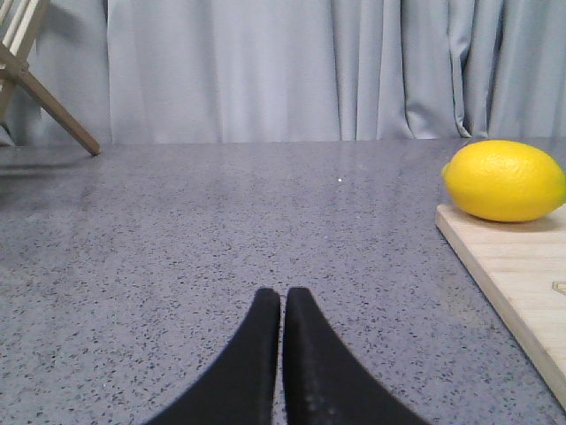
Depth of the point at [222, 29] from the viewer? No need to be exact.
Answer:
0.67 metres
Find the depth of the wooden stand at [55, 108]. No need to be exact.
Answer:
0.55 metres
How far back from the lens is the lemon at [505, 181]? No need to be exact.
Answer:
0.32 metres
Give me the range from the camera to the point at [86, 392]. No need to be exact.
Answer:
0.22 metres
